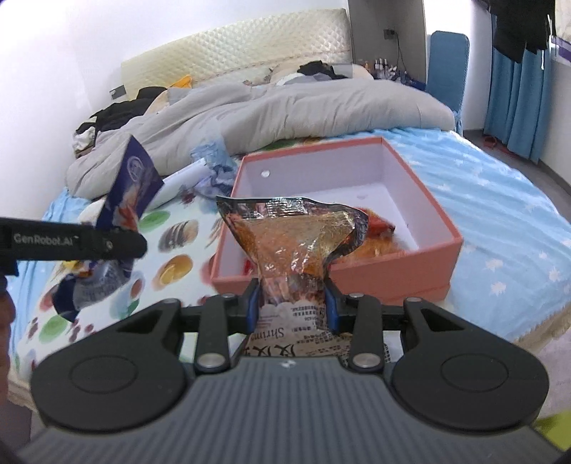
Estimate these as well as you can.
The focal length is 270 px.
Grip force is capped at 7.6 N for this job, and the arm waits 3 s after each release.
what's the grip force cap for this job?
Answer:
The grip force is capped at 7.6 N.
Less than 60 cm between the lens and the open pink box at (410,264)? (yes/no)
Answer:
Yes
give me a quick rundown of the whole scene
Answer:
A black gripper holds a shiny brown and orange packet in front of an open box with a white inside and pinkish-red sides, on a bed. A second gripper at the left holds a dark blue packet. Grey bedding is bunched up behind the box, and blue curtains hang at the right.
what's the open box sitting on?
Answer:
It's sitting on a bed, on top of the patterned bedding.
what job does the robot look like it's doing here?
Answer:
Packing snack bags into a box
